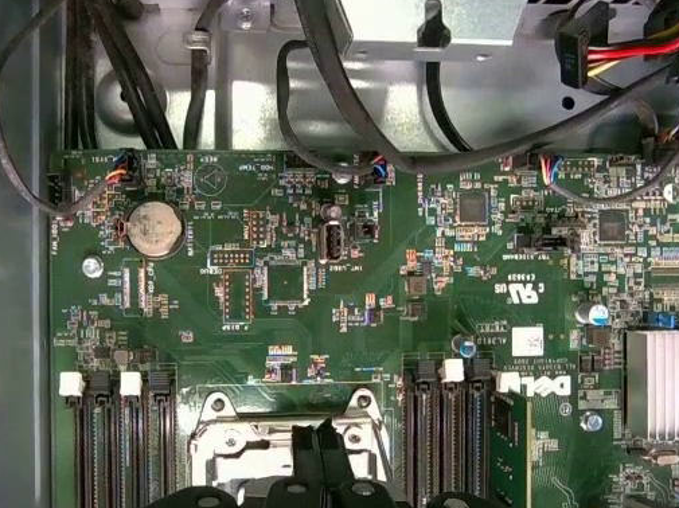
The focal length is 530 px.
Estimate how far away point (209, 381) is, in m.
0.202
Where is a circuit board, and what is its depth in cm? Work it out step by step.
Pixel: (307, 288)
Edges: (52, 344), (624, 350)
Apparent size = sqrt((624 - 52)^2 + (350 - 344)^2) = 572 px
Physical size: about 22.5 cm
Distance from the camera = focal length * physical size / apparent size = 530 * 22.5 / 572 = 20.8 cm
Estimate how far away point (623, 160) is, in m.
0.213
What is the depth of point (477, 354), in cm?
20.1
